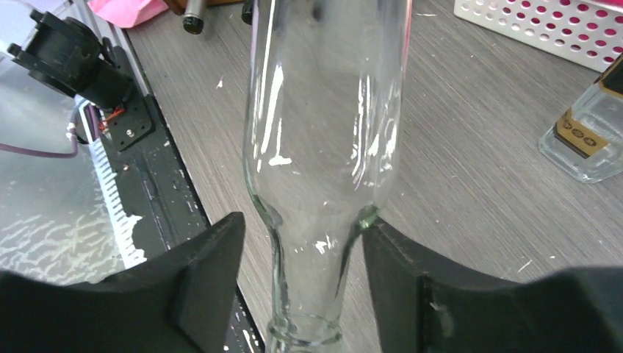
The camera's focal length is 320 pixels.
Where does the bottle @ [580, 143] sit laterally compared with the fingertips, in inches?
Right: 9.1 inches
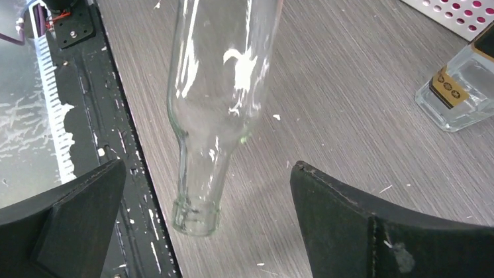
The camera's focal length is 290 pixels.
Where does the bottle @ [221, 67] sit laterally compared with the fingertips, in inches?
Right: 0.4 inches
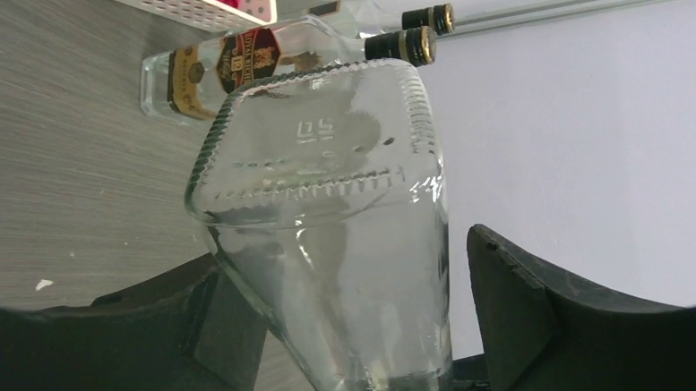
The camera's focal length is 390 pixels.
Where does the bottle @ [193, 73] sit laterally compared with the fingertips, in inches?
Left: 6.3 inches
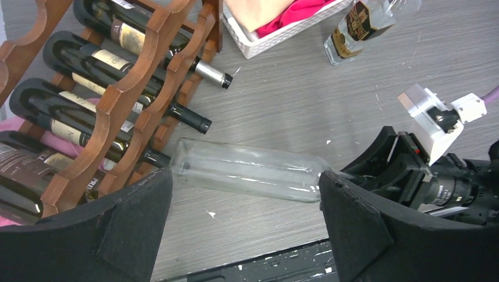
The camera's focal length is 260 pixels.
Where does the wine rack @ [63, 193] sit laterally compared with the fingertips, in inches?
Left: 6.6 inches
